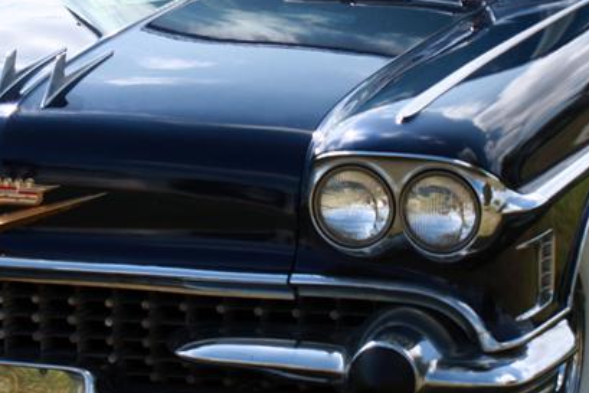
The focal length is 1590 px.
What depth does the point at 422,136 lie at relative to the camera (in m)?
2.72

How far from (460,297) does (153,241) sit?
0.55 metres

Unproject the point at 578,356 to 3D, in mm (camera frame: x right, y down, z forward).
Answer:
(596, 335, 3389)

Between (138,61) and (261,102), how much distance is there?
36 centimetres

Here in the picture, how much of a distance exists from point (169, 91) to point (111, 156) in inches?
8.4

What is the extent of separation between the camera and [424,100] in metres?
2.86

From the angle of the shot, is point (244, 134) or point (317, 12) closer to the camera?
point (244, 134)

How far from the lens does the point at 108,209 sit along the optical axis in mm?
2826

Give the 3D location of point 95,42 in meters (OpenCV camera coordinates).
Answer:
(-0.41, -0.32, 3.29)

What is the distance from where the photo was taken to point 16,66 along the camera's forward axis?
3135 millimetres

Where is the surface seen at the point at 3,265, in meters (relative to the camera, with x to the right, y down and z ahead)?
(-0.51, 0.12, 2.81)

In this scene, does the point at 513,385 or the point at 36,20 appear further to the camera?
the point at 36,20

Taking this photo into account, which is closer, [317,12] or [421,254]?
[421,254]

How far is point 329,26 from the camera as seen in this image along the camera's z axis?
340 centimetres

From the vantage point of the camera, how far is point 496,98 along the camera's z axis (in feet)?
9.53

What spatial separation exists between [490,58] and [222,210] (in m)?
0.68

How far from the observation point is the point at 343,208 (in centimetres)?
273

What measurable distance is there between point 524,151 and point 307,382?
566 millimetres

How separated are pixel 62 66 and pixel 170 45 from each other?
269mm

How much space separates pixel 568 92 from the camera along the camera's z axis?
311 cm

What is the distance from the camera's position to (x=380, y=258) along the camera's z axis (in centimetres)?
273
